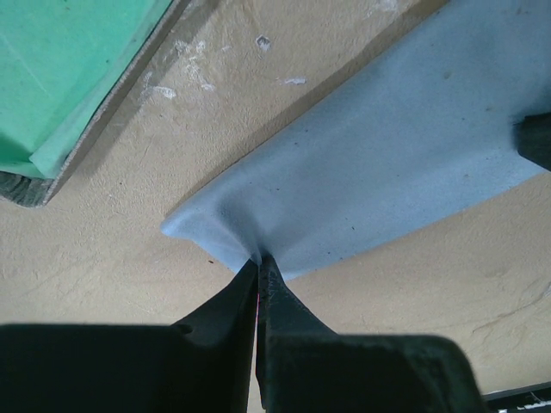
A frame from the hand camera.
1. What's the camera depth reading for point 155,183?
Roughly 122 millimeters from the viewpoint.
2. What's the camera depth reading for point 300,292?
Roughly 165 millimeters from the viewpoint.
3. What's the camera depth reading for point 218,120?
Roughly 104 millimeters from the viewpoint.
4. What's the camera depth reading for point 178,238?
Roughly 142 millimeters from the viewpoint.
